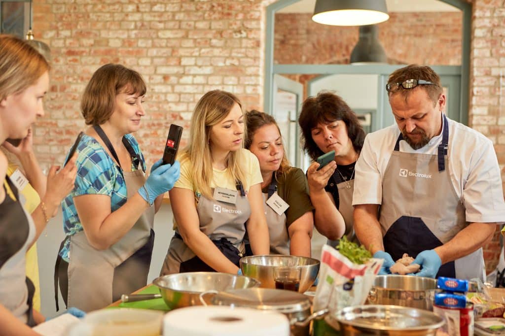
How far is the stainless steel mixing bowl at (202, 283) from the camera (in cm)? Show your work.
Edges: (161, 297), (258, 282)
True span ~ 29.2 cm
Apparent span = sqrt((258 - 161)**2 + (297 - 282)**2) = 98 px
Focal length ~ 570 px
Depth = focal length * true span / apparent span = 570 * 29.2 / 98 = 169.8 cm
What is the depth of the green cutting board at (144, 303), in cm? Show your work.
Edges: (111, 305), (169, 309)
True span ~ 18.2 cm
Apparent span = sqrt((169 - 111)**2 + (309 - 305)**2) = 58 px
Depth = focal length * true span / apparent span = 570 * 18.2 / 58 = 178.9 cm
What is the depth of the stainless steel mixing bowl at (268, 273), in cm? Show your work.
Edges: (240, 268), (317, 275)
True span ~ 24.7 cm
Apparent span = sqrt((317 - 240)**2 + (275 - 268)**2) = 77 px
Depth = focal length * true span / apparent span = 570 * 24.7 / 77 = 182.8 cm
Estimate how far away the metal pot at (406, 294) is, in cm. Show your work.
Edges: (371, 288), (434, 295)
True span ~ 17.4 cm
Apparent span = sqrt((434 - 371)**2 + (295 - 288)**2) = 63 px
Depth = focal length * true span / apparent span = 570 * 17.4 / 63 = 157.4 cm
